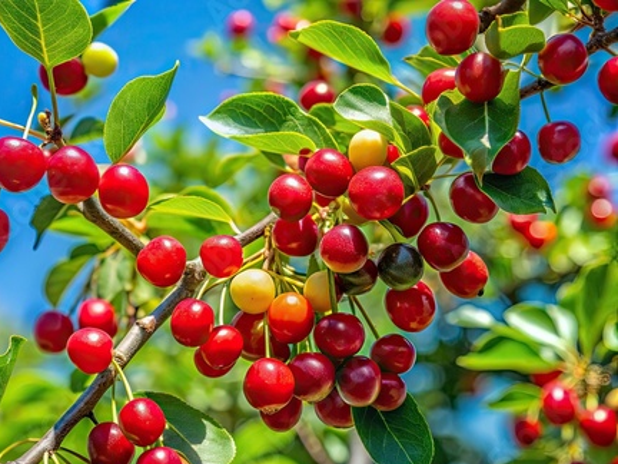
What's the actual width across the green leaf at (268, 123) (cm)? Best guess: 2.1cm.
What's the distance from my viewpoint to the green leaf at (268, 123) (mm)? The depth is 451mm.
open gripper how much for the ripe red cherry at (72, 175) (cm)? Close to 1.8cm.
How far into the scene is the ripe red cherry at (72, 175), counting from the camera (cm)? 40.6cm.
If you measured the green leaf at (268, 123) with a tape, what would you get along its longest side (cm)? Around 5.1cm long.
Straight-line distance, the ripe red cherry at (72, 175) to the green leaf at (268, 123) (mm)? 84mm
